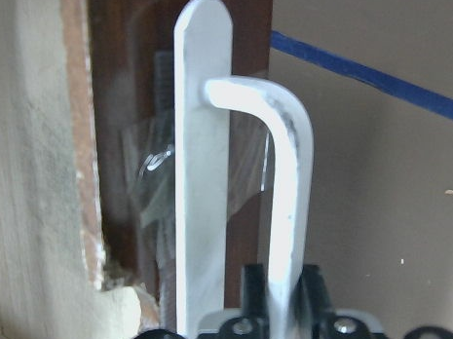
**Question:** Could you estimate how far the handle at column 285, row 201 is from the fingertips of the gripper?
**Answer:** 0.048 meters

